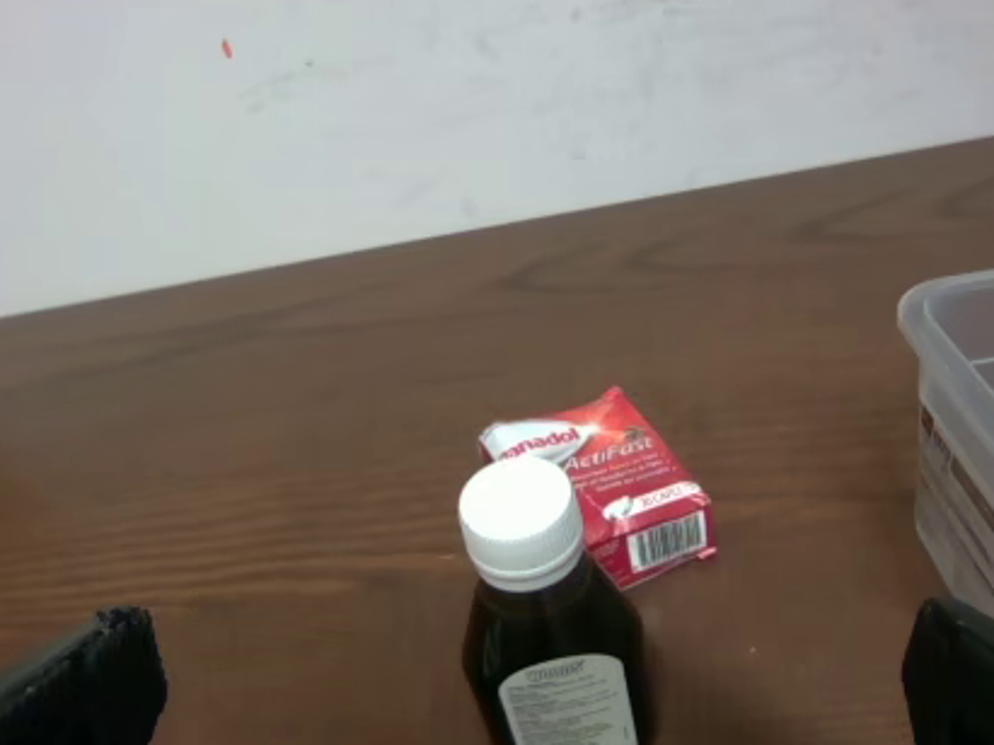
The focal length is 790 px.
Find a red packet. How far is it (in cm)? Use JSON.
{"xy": [644, 504], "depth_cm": 29.4}
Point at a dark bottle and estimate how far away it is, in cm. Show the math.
Location: (552, 637)
Edge pixels: (468, 631), (633, 612)
Size in the image = sqrt((633 - 468)**2 + (631 - 612)**2) = 166 px
Physical size ~ 4.7 cm
Distance from the camera = focal length * physical size / size in the image = 790 * 4.7 / 166 = 22.4 cm
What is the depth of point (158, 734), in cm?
29.0
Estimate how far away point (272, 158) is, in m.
0.587
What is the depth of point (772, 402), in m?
0.380
